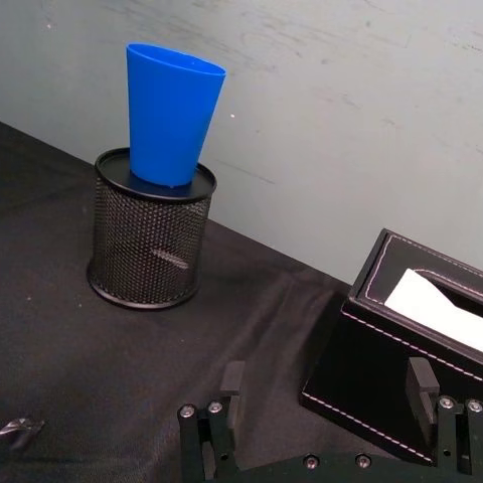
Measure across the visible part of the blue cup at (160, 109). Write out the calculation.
Physical size ≈ 9.4 cm
Edges: (139, 177), (179, 52)
Size in the image = √((179 − 139)² + (177 − 52)²) = 131 px
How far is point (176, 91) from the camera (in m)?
0.238
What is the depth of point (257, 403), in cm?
26.1
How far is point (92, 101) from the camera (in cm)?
79.1
